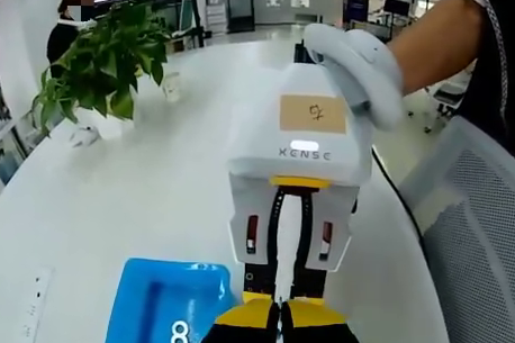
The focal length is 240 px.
Input: Looking at the picture, would you say the blue container @ 169,304 is left or right of the illegible tan sticker @ 304,113?
Output: left
Input: Going by the picture alone, is the blue container @ 169,304 up or down from the illegible tan sticker @ 304,113? One word.
Output: down
Input: Judging by depth from the camera, is the illegible tan sticker @ 304,113 closer or farther than the blue container @ 169,304?
Output: closer
